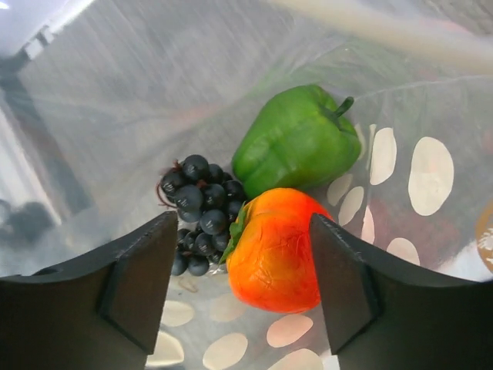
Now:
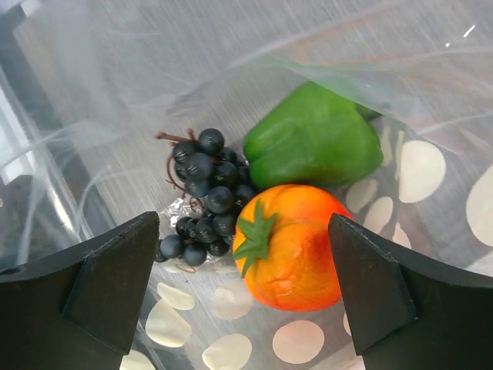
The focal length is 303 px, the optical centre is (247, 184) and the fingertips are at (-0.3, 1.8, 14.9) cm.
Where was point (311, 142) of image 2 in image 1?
[287, 150]
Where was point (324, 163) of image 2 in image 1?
[303, 168]
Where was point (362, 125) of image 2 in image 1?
[329, 126]
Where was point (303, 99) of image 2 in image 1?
[273, 114]
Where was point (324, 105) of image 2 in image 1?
[292, 115]
